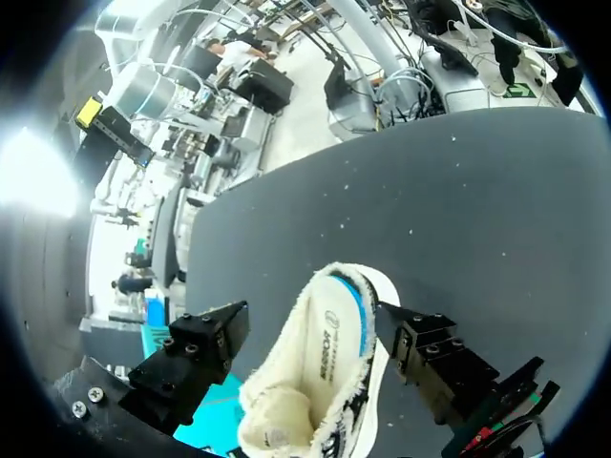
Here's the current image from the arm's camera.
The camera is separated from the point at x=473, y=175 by 0.126 m.
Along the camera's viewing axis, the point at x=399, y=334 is 0.075 m out.
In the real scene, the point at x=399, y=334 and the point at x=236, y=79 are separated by 2.285 m, point to point.
